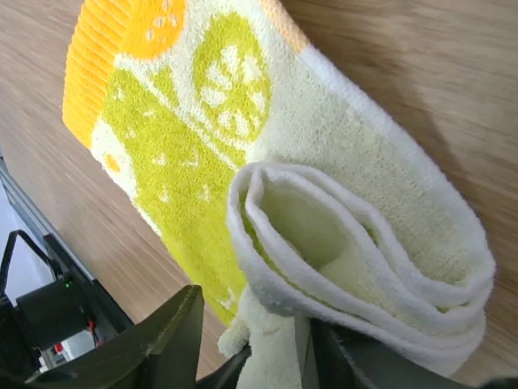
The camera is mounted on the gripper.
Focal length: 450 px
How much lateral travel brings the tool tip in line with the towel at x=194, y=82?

Just about 0.6 in to the left.

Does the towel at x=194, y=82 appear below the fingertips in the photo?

No.

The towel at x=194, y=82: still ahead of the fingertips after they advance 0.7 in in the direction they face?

yes

